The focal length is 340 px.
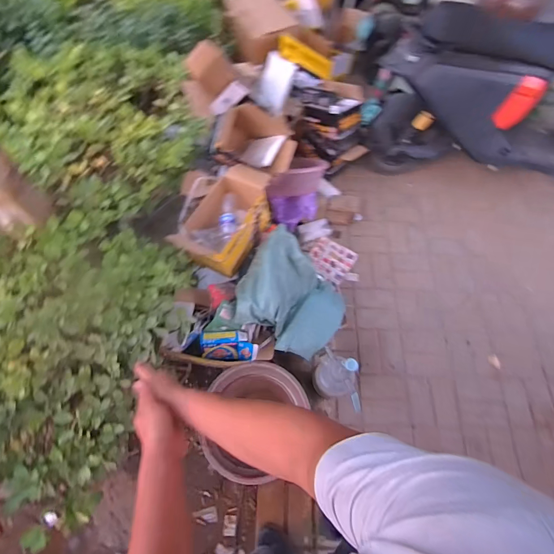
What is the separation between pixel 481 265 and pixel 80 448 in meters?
1.746

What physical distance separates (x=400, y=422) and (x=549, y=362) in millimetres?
699

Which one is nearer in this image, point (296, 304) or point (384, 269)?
point (296, 304)

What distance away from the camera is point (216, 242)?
1336 millimetres

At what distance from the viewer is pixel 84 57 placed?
5.180 feet

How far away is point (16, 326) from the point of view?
3.350ft

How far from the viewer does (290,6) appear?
2015 millimetres

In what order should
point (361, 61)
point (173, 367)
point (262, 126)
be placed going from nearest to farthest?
point (173, 367)
point (262, 126)
point (361, 61)

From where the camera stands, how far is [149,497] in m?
0.436

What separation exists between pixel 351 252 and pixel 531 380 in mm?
912

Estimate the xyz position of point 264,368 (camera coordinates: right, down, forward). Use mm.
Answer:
(-48, 358, 1322)

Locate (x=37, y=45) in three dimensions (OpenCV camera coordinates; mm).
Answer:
(-1129, -1095, 1592)

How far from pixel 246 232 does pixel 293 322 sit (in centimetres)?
38.1

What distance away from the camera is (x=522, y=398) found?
135.0cm

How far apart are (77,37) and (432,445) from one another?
2.378 m

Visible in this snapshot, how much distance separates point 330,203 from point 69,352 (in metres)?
1.256

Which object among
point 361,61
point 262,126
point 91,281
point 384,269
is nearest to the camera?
point 91,281

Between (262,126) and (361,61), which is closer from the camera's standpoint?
(262,126)

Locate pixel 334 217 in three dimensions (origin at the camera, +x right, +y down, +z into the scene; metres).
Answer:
(0.291, -0.304, 1.715)

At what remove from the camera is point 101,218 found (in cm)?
118.9

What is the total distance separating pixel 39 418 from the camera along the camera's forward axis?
933 millimetres

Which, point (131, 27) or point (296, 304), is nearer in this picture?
point (296, 304)

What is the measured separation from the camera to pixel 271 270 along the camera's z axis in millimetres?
1211
